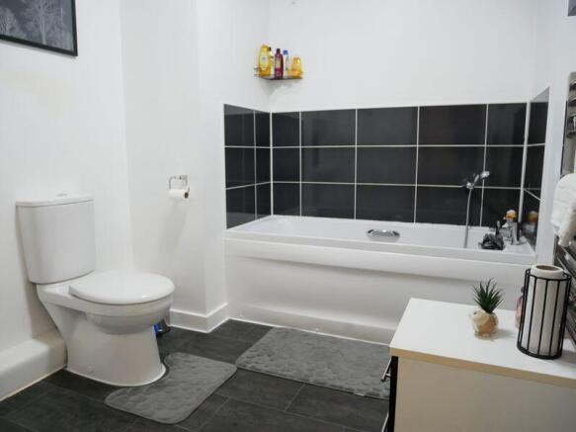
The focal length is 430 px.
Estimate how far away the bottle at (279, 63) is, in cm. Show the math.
Opposite edges: (278, 48), (278, 79)
True size ≈ 21.4 cm
Size in the image = 79 − 48 = 31 px
Depth = focal length × true size / size in the image = 430 × 21.4 / 31 = 296.8 cm
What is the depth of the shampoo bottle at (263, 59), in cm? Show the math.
Opposite edges: (265, 44), (263, 77)
True size ≈ 21.8 cm
Size in the image = √((265 − 263)² + (77 − 44)²) = 33 px
Depth = focal length × true size / size in the image = 430 × 21.8 / 33 = 284.1 cm
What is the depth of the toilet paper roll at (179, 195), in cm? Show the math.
Opposite edges: (169, 194), (189, 194)
True size ≈ 11.0 cm
Size in the image = 189 − 169 = 20 px
Depth = focal length × true size / size in the image = 430 × 11.0 / 20 = 236.5 cm
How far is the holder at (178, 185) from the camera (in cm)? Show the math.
Opposite edges: (180, 174), (180, 199)
True size ≈ 13.6 cm
Size in the image = 199 − 174 = 25 px
Depth = focal length × true size / size in the image = 430 × 13.6 / 25 = 233.9 cm
